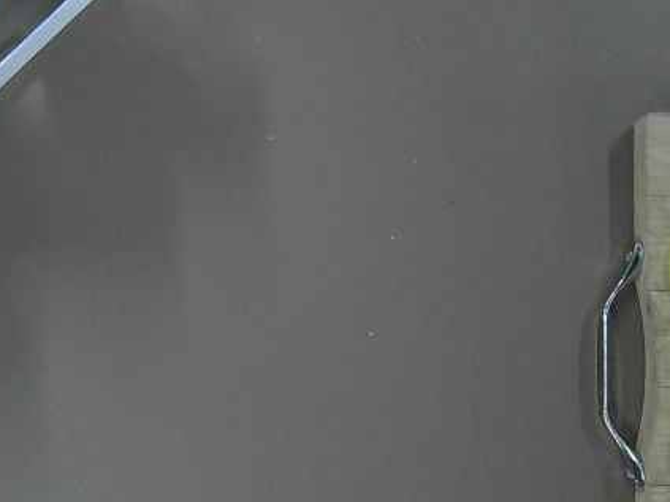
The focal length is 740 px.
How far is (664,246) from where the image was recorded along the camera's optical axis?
0.343 meters

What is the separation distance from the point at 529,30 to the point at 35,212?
0.261 m

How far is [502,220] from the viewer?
1.186ft

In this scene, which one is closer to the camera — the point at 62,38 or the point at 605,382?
the point at 605,382

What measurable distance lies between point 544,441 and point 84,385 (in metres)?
0.223

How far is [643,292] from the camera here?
34.7 cm

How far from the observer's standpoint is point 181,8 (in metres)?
0.375

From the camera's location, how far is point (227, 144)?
367 mm

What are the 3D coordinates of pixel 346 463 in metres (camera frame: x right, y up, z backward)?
(0.005, -0.102, -0.350)

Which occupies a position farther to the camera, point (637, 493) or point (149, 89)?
point (149, 89)

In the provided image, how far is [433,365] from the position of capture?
0.354 m

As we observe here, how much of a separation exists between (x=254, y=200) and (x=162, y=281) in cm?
6.0

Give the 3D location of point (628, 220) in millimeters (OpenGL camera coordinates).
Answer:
(141, 14, -360)

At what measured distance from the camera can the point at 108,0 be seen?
0.376 metres

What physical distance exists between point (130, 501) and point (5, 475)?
63 millimetres

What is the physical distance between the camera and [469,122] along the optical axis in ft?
1.203

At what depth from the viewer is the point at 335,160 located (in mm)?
366

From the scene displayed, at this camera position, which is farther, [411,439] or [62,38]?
[62,38]

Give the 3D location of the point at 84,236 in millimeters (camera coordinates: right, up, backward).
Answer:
(-124, 7, -363)

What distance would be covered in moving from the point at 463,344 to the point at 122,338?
0.544 feet

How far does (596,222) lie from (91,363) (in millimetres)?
255
